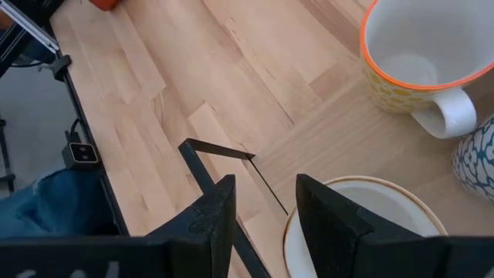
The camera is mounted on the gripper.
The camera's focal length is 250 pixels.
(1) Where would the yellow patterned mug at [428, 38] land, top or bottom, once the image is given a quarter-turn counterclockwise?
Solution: Top
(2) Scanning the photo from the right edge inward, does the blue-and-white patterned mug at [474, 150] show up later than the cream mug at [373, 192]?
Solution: No
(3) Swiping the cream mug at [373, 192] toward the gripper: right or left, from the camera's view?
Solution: Left
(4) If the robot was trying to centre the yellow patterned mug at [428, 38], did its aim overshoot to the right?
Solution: No
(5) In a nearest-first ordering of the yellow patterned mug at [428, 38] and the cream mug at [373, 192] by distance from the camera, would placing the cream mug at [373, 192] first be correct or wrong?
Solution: Correct
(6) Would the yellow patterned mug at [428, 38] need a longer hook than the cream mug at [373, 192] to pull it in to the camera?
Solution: Yes
